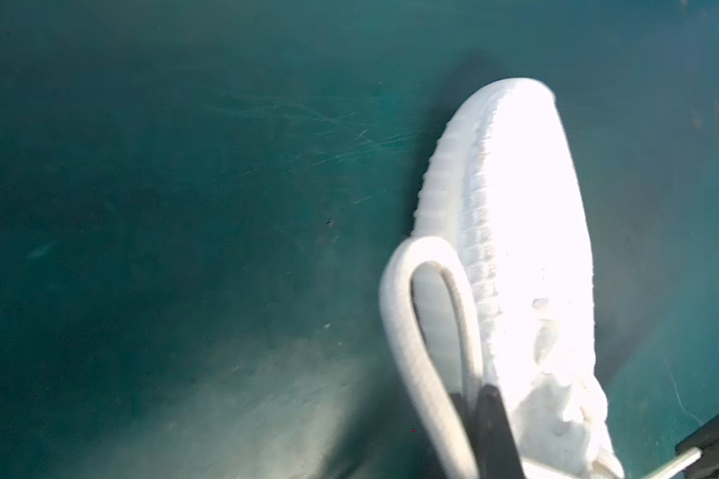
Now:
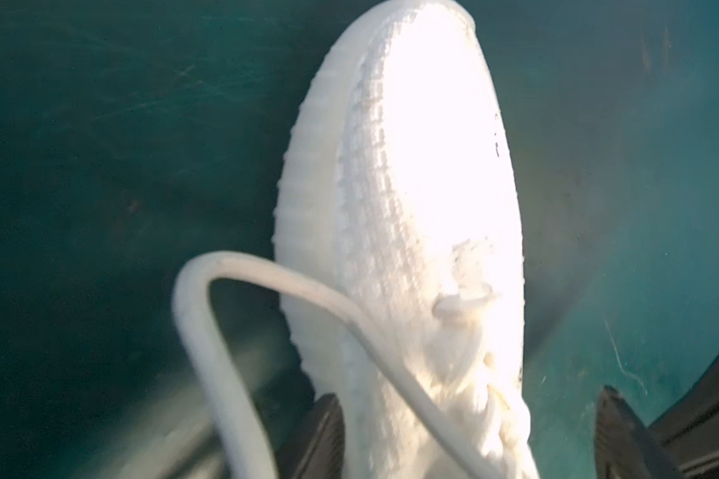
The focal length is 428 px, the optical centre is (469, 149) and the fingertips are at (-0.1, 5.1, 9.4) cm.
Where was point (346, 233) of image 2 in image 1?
[467, 248]
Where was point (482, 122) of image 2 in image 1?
[568, 173]
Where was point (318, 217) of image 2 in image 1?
[447, 236]
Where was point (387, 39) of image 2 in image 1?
[493, 111]
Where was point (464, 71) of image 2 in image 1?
[548, 134]
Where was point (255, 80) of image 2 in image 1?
[401, 139]
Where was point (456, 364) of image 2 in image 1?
[546, 349]
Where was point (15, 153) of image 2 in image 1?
[274, 184]
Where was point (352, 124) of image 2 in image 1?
[470, 171]
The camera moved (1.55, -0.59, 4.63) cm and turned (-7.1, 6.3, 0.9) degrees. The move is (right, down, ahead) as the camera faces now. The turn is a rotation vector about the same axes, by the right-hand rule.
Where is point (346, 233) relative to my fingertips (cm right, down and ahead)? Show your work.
In image 1: (467, 248)
Lens distortion: small
Corrected for the turn = (467, 248) rotated by (7.1, -6.3, -0.9) degrees = (421, 194)
Shift in x = 421 - 346 = 75 px
Pixels from centre = 421 - 469 = -48 px
Depth = (focal length * move right - pixels from centre * move ahead) / shift = (428 * 1.55 - (-48) * 4.63) / 75 = (663.4 - (-222.24)) / 75 = 885.64 / 75 = 11.8 cm
Right of the camera: about -3.4 cm
Down from the camera: about 2.1 cm
Offset = (right, down, depth) - fingertips = (-3.4, 2.1, 11.8) - (-0.1, 5.1, 9.4) = (-3.3, -3.0, 2.4) cm
Between the fingers? no
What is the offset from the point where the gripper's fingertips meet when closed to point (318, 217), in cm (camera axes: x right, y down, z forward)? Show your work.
In image 1: (447, 236)
Lens distortion: small
Corrected for the turn = (447, 236) rotated by (7.1, -6.3, -0.9) degrees = (401, 183)
Shift in x = 401 - 318 = 83 px
Pixels from centre = 401 - 469 = -68 px
Depth = (focal length * move right - pixels from centre * move ahead) / shift = (428 * 1.55 - (-68) * 4.63) / 83 = (663.4 - (-314.84)) / 83 = 978.24 / 83 = 11.8 cm
Right of the camera: about -4.1 cm
Down from the camera: about 1.7 cm
Offset = (right, down, depth) - fingertips = (-4.1, 1.7, 11.8) - (-0.1, 5.1, 9.4) = (-4.0, -3.4, 2.4) cm
Between the fingers? no
